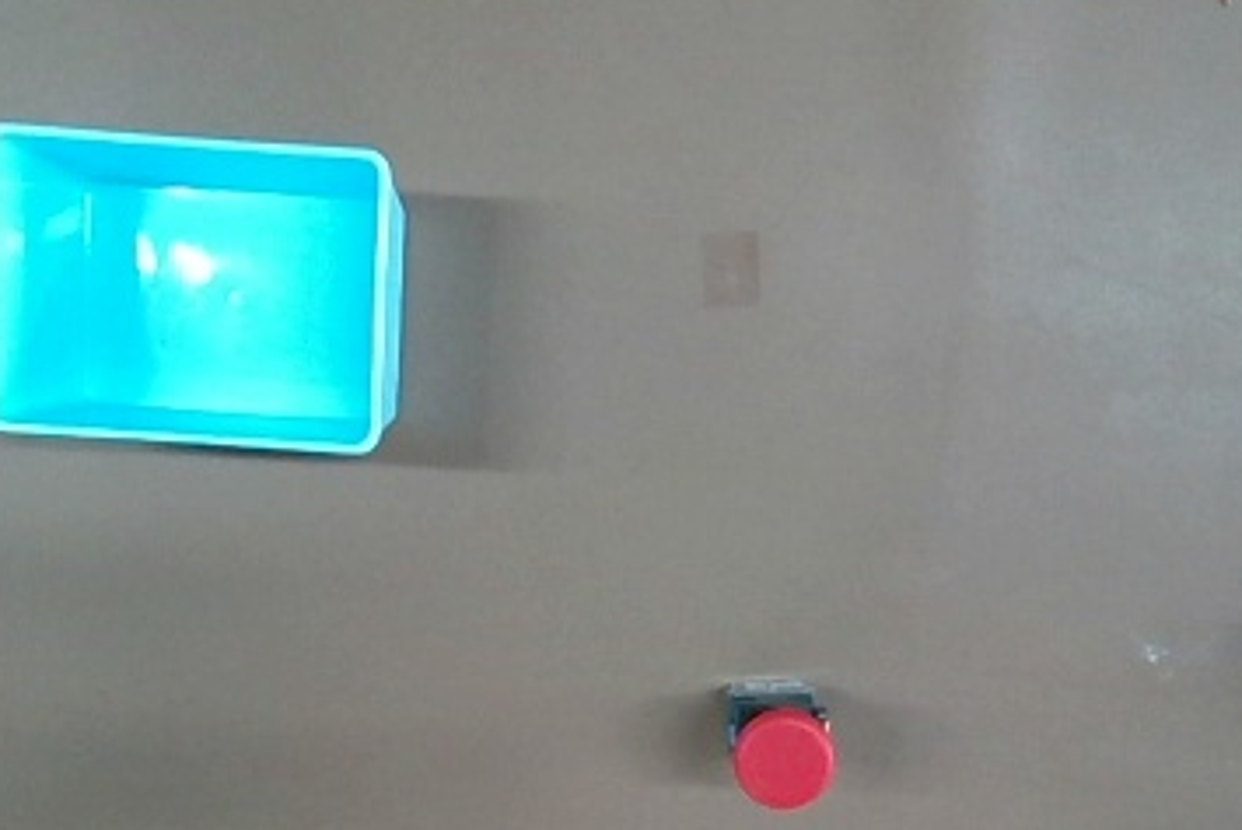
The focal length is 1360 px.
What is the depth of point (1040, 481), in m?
0.58
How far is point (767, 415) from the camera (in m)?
0.57
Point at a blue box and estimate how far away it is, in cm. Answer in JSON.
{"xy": [194, 292], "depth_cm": 55.6}
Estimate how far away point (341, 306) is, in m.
0.56
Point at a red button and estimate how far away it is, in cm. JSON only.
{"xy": [785, 754], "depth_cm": 51.0}
